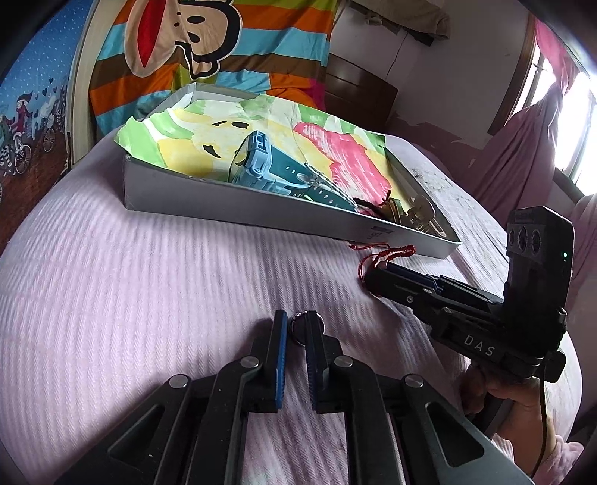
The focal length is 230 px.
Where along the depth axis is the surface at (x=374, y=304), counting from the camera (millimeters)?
around 140 mm

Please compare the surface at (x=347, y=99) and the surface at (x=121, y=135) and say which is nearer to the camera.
the surface at (x=121, y=135)

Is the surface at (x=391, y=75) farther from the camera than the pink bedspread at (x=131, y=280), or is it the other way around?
the surface at (x=391, y=75)

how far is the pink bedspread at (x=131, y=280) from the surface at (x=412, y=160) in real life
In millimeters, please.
around 517 mm

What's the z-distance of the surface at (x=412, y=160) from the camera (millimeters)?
around 415 mm

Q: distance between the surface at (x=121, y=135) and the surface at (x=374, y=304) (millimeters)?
around 181 mm

